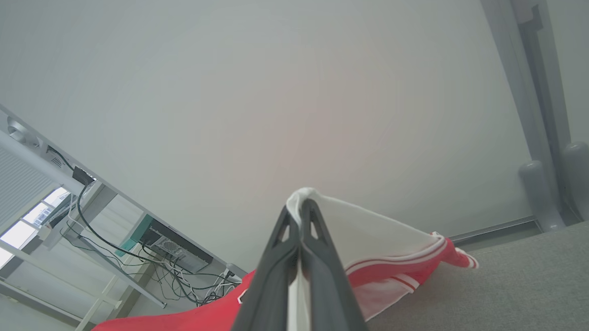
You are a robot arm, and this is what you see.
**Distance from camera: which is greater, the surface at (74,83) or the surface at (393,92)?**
surface at (74,83)

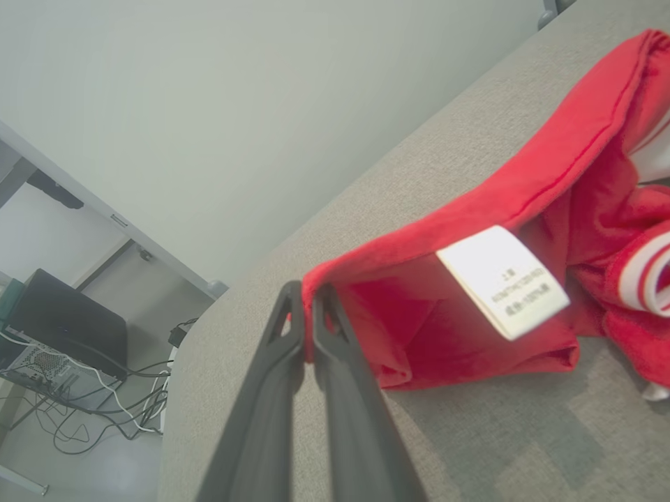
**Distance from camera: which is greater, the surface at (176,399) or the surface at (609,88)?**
surface at (176,399)

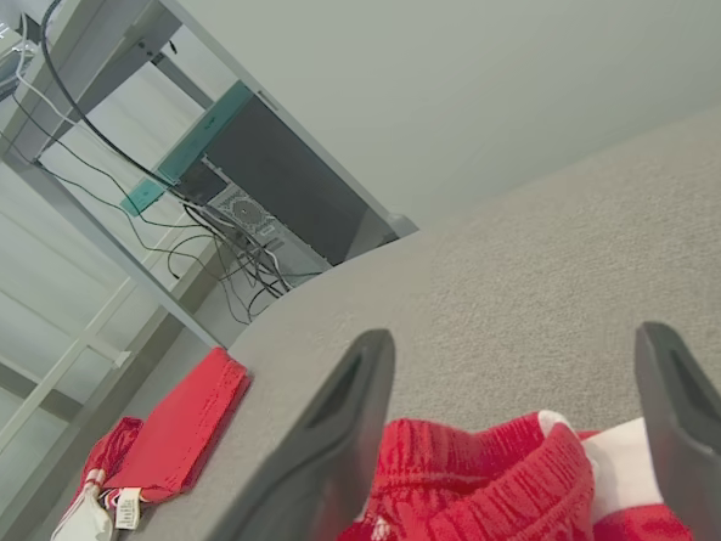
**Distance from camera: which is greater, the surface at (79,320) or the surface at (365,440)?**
surface at (79,320)

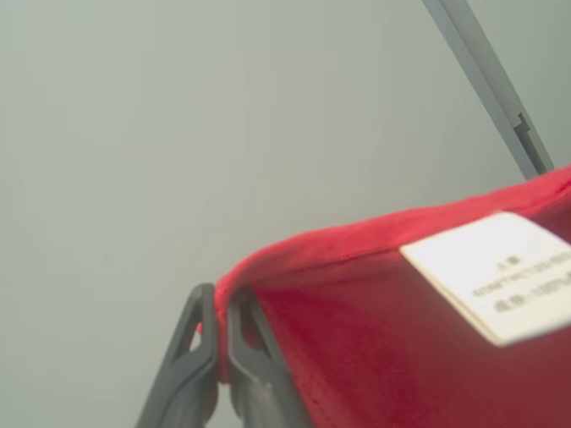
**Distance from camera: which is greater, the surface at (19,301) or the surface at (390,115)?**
surface at (390,115)

